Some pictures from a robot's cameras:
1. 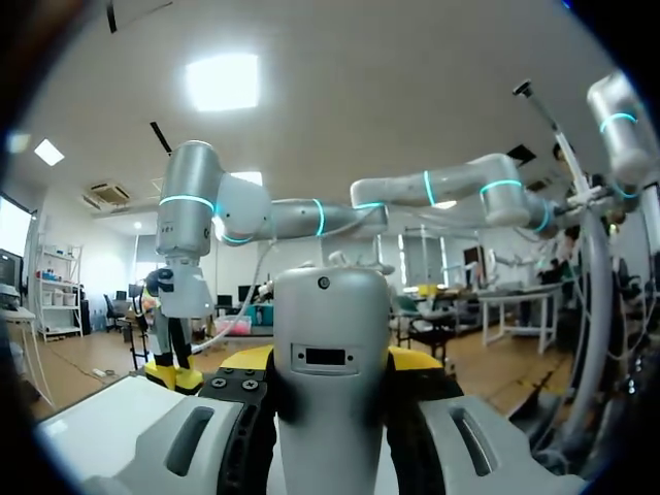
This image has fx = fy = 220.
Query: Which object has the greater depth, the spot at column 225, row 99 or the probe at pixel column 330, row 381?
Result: the spot at column 225, row 99
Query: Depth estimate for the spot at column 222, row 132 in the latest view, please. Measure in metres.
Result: approximately 1.86 meters
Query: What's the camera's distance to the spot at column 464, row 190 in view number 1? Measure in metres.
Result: approximately 0.48 meters
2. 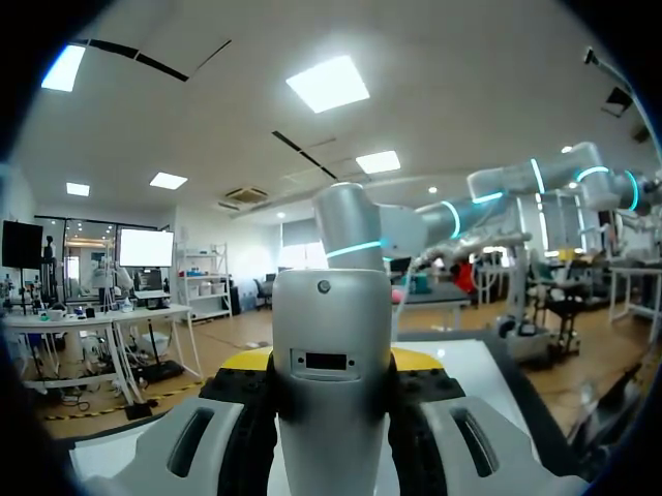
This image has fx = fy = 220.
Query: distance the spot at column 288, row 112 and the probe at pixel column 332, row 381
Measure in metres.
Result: approximately 2.45 meters
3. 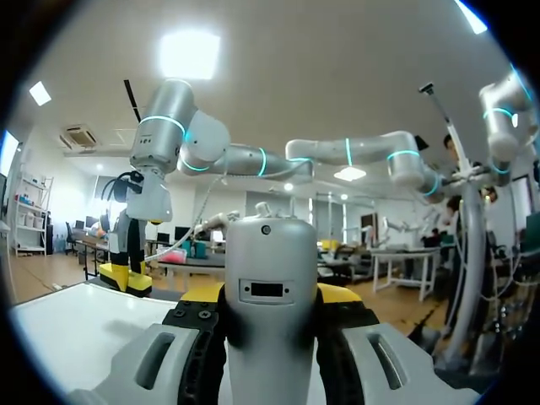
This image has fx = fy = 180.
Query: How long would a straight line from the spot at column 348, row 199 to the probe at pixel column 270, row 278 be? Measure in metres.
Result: approximately 5.31 meters
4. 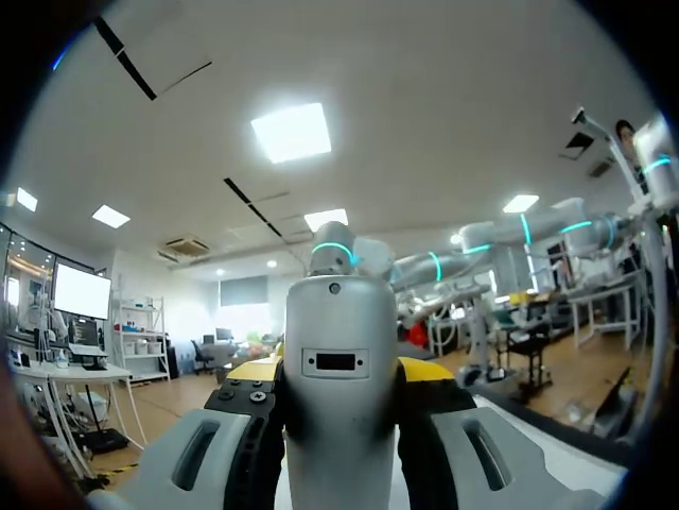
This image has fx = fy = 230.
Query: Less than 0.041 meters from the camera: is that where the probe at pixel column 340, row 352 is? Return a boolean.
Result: false
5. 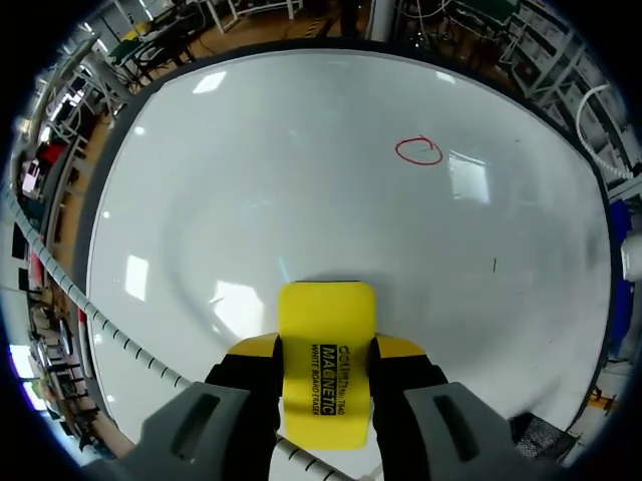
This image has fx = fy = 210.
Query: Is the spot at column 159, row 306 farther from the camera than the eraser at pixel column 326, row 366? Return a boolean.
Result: true
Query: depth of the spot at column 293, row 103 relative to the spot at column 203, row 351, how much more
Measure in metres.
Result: approximately 0.03 meters
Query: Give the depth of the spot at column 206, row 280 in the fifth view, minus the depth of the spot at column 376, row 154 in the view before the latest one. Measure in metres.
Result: -2.02 meters
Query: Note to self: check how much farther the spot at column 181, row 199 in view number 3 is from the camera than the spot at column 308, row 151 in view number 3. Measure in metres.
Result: approximately 3.76 meters
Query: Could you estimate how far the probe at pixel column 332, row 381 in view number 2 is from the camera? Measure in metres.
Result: approximately 0.07 meters
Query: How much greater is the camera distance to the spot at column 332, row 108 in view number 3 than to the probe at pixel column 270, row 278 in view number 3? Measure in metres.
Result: approximately 1.99 meters
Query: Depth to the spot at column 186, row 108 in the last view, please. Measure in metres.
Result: approximately 0.17 meters
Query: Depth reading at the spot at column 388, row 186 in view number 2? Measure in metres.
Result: approximately 4.04 meters
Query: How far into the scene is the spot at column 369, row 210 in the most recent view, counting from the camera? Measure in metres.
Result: approximately 0.13 meters
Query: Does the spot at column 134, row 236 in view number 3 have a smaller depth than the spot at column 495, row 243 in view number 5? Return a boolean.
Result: false
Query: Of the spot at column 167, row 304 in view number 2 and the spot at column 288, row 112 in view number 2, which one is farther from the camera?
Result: the spot at column 288, row 112 in view number 2
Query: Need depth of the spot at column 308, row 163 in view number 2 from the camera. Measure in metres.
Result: approximately 3.17 meters
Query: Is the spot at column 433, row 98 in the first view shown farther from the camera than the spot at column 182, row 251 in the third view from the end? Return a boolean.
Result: true
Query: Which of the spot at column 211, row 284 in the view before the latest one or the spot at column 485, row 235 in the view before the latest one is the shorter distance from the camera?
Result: the spot at column 485, row 235 in the view before the latest one
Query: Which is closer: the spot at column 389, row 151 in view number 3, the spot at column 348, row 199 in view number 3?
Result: the spot at column 389, row 151 in view number 3
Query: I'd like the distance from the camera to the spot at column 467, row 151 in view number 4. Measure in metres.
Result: approximately 2.08 meters
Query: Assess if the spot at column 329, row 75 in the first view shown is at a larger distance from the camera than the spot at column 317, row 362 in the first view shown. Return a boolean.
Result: true
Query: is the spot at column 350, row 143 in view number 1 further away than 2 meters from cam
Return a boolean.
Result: true
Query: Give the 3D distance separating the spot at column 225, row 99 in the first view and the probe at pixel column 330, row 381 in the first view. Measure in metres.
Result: approximately 2.13 meters
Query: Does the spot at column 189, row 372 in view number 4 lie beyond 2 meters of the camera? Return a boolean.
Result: true
